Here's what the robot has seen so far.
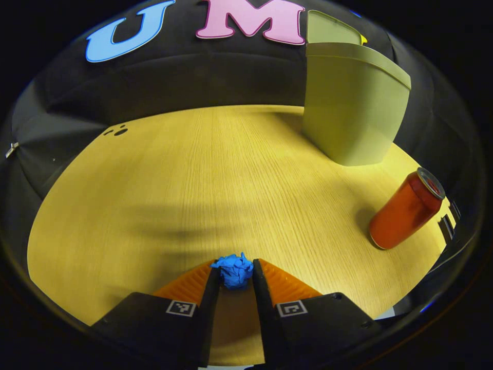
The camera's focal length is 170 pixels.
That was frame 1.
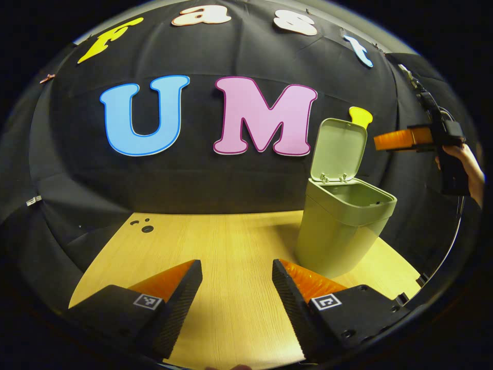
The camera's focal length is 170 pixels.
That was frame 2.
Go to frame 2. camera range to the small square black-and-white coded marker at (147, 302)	54 mm
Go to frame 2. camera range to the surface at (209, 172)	558 mm
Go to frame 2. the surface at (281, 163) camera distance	585 mm
